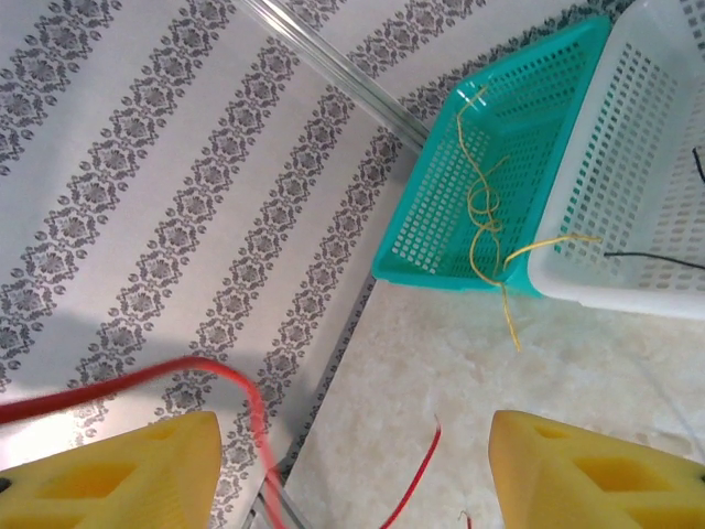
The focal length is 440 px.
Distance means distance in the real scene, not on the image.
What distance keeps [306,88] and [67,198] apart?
44.6 cm

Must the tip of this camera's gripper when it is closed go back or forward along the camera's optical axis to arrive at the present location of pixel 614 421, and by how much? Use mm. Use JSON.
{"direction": "forward", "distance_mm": 286}

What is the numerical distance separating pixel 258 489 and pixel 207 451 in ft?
2.658

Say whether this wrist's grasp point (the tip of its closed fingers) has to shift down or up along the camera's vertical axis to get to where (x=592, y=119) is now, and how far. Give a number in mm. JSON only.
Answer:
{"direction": "up", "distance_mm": 185}

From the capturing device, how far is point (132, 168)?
672 millimetres

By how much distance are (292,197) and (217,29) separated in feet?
1.009

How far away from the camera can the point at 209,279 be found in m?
0.738

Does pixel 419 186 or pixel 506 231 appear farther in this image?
pixel 419 186

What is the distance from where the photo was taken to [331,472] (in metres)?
0.656

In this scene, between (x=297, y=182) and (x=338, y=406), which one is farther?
(x=297, y=182)

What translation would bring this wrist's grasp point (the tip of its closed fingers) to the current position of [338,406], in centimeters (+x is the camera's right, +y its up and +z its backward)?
(-2.4, -19.3, -62.9)

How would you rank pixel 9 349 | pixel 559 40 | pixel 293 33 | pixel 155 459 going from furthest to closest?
1. pixel 293 33
2. pixel 9 349
3. pixel 559 40
4. pixel 155 459

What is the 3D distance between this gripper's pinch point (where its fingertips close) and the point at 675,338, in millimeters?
394

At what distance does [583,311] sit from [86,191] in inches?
27.04

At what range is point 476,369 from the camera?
52.7cm

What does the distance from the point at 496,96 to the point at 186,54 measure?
19.72 inches

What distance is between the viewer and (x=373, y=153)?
2.922 feet

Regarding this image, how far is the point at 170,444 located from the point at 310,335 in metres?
0.767

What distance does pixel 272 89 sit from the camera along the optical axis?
0.778 metres

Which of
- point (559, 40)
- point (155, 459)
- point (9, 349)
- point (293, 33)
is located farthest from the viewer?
point (293, 33)

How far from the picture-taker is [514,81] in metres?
0.615

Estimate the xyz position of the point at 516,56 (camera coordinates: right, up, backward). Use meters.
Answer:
(0.222, 0.289, -0.585)

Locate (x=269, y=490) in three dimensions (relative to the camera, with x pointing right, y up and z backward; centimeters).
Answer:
(-14.9, -39.6, -76.8)

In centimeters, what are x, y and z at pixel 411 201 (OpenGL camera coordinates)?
(8.7, 10.1, -64.8)

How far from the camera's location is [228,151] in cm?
74.5

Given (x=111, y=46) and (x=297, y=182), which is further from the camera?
(x=297, y=182)

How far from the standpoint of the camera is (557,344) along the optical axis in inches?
17.97
